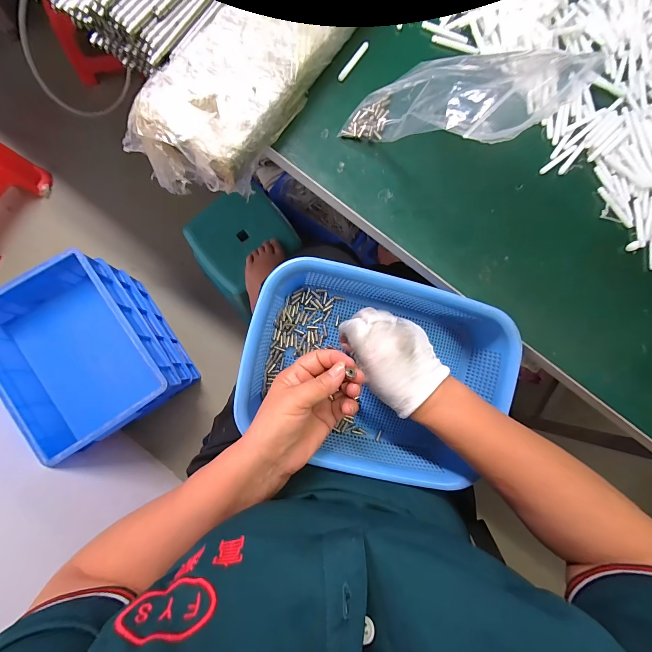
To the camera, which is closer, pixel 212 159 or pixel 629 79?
pixel 212 159

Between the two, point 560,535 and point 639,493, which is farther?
point 639,493

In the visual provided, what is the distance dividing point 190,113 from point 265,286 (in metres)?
0.182

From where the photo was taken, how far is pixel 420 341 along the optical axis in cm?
32.5

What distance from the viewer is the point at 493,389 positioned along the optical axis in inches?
13.89

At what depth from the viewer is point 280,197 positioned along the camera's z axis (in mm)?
888

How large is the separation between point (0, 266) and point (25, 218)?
18.5cm

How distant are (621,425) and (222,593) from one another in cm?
43.1

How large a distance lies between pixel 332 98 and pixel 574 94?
0.303m

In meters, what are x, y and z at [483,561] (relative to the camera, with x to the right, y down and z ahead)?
(0.106, 0.158, 0.203)

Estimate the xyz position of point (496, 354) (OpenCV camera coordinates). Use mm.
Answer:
(197, 33, 356)

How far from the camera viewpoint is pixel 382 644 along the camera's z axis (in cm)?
15.2

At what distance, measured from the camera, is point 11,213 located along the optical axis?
996mm

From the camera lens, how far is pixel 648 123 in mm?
386

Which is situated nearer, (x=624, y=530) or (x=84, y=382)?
(x=624, y=530)

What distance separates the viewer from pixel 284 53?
0.317 metres

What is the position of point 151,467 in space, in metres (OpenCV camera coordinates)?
(-0.530, 0.429, 0.910)

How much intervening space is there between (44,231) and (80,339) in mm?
540

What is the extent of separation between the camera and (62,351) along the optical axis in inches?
30.78

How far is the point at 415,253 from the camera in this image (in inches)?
13.45

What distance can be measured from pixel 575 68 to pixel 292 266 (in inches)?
17.43

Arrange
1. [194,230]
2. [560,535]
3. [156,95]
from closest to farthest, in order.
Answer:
[560,535] < [156,95] < [194,230]

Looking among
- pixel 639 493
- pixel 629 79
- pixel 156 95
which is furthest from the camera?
pixel 639 493
